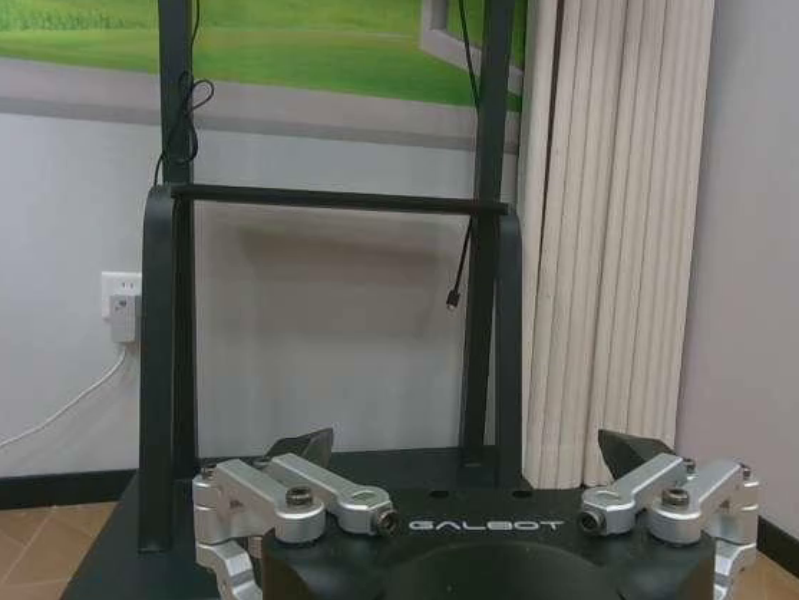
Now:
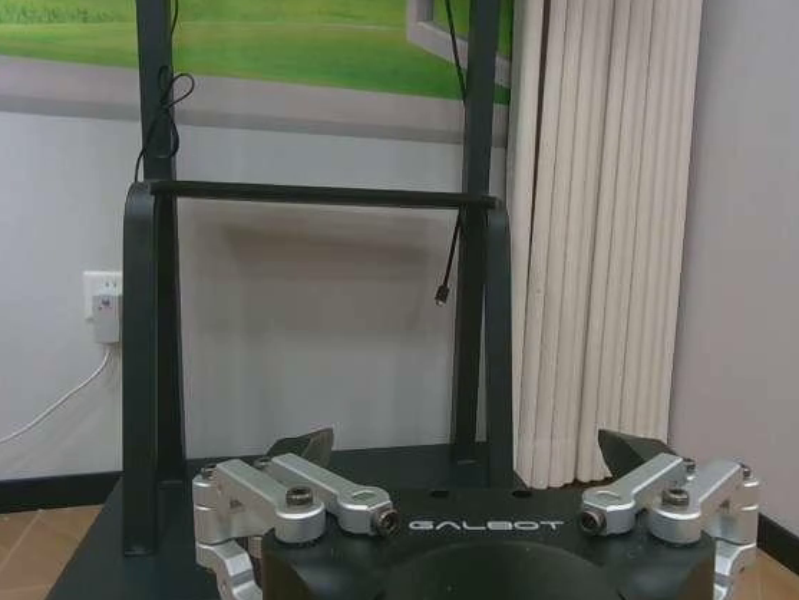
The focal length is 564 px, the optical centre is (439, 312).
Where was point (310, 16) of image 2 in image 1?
[326, 24]
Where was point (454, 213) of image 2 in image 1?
[465, 218]
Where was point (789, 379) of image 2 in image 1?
[798, 387]
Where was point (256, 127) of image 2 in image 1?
[271, 131]
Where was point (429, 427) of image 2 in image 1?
[438, 429]
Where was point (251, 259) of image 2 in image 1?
[265, 261]
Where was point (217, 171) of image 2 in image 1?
[233, 175]
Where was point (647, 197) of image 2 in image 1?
[657, 204]
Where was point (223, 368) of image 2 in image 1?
[235, 368]
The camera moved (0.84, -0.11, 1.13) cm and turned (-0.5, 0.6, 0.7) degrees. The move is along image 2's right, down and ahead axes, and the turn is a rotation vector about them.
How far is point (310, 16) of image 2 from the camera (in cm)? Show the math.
Same point in image 1: (326, 24)
Lens distortion: small
With the camera's turn undone = (326, 24) rotated by (0.5, -0.6, -0.7) degrees = (316, 19)
Shift in x = 316 - 310 = 6 px, too small to triangulate
Depth by eye ~ 98.0 cm
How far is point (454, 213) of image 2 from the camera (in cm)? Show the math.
Same point in image 1: (465, 218)
Lens distortion: small
With the camera's turn undone = (465, 218) rotated by (0.5, -0.6, -0.7) degrees = (458, 213)
Shift in x = 458 - 454 = 4 px, too small to triangulate
Depth by eye ~ 112.7 cm
